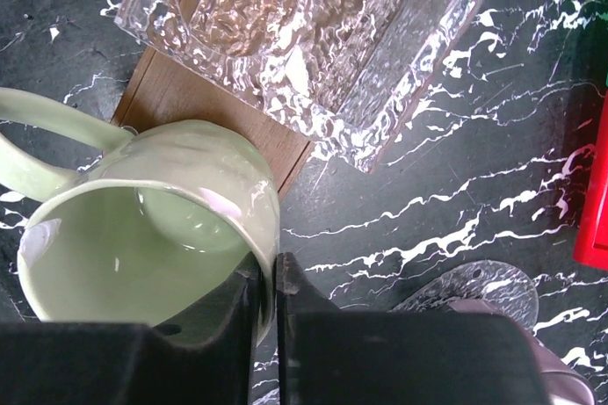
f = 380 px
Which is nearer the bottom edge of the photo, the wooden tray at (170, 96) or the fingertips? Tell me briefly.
The fingertips are nearer the bottom of the photo than the wooden tray at (170, 96).
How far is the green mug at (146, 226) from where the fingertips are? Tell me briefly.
Around 7.0 cm, I'd say.
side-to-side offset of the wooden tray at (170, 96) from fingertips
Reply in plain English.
Roughly 5.2 cm to the left for the wooden tray at (170, 96).
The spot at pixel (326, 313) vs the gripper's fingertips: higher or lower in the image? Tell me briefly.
In the image, the spot at pixel (326, 313) appears lower than the gripper's fingertips.
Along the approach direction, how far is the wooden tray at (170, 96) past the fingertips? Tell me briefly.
9.1 cm forward.
